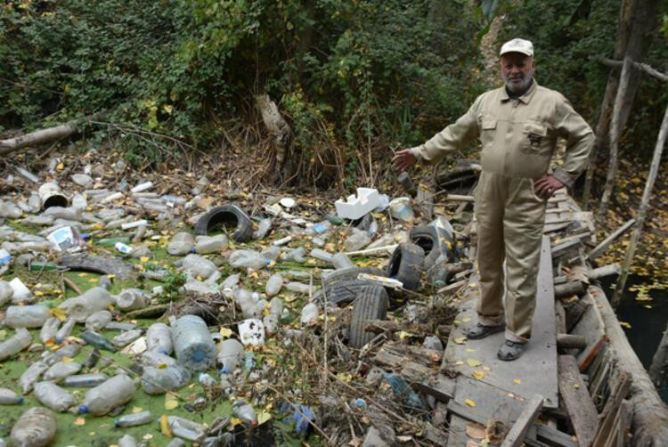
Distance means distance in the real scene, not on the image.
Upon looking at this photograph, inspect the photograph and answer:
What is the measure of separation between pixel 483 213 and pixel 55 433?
2.82 metres

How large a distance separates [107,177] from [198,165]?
1297 millimetres

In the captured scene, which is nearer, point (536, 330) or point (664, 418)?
point (664, 418)

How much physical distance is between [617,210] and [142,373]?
8476 mm

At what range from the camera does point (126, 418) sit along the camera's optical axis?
10.9ft

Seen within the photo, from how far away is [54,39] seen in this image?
29.7 ft

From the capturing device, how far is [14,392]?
3.46 meters

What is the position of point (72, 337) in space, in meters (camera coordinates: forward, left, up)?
(4.08, 1.94, -0.85)

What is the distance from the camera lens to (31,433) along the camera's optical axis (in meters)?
2.99

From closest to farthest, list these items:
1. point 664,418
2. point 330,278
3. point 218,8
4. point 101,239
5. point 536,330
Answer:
1. point 664,418
2. point 536,330
3. point 330,278
4. point 101,239
5. point 218,8

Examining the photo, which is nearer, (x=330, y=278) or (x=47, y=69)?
(x=330, y=278)

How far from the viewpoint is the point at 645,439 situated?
251 centimetres

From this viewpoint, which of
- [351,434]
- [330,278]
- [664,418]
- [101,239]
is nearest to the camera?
[664,418]

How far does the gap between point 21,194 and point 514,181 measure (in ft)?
21.3

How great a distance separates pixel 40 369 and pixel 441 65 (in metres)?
8.09

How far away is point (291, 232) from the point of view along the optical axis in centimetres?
679

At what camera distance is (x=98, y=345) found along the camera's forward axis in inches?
159

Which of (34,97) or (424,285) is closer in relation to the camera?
(424,285)

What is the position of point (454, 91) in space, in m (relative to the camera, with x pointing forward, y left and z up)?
(8.94, -1.96, 2.15)

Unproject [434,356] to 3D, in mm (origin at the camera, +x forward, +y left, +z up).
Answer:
(3609, -658, -875)

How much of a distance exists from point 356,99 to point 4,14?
5.74 meters

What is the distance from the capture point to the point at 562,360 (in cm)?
353

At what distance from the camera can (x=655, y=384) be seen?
16.0ft
